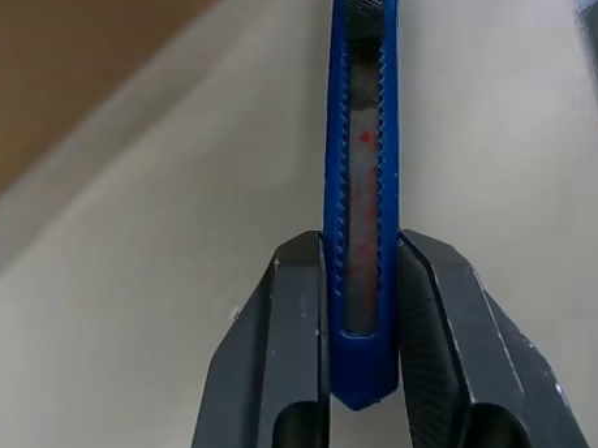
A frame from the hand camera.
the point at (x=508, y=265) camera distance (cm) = 9.3
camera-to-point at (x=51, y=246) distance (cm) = 12.2
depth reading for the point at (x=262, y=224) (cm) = 10.8
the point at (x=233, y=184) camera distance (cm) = 11.4
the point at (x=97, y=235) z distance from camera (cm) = 12.0
